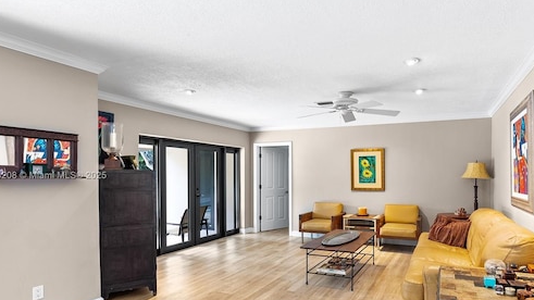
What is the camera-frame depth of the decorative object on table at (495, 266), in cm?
236.1
